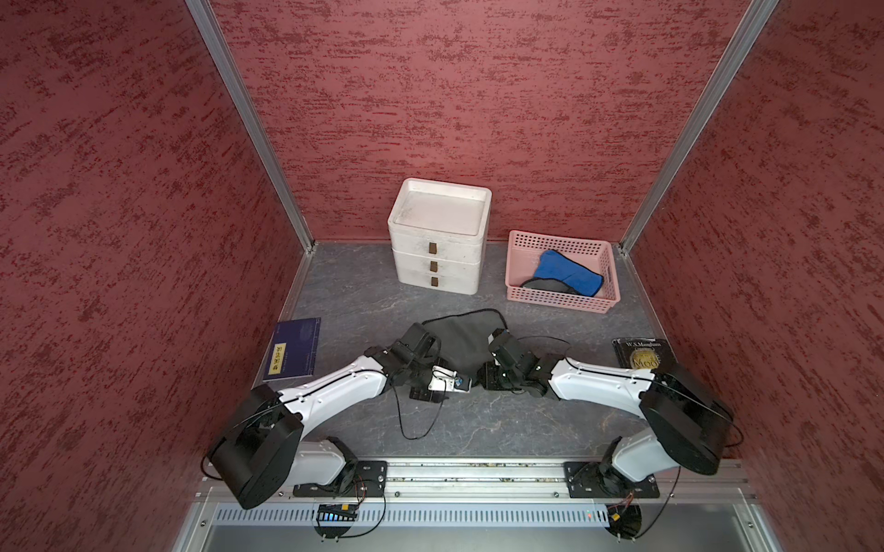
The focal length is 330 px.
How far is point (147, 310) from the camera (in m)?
0.610
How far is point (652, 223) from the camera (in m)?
1.128
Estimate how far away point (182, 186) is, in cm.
69.0
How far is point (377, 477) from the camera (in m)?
0.752
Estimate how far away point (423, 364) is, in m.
0.734
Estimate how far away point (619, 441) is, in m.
0.673
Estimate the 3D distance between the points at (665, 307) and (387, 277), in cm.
90.6
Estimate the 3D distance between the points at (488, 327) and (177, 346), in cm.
74.8
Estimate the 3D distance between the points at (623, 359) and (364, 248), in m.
0.916
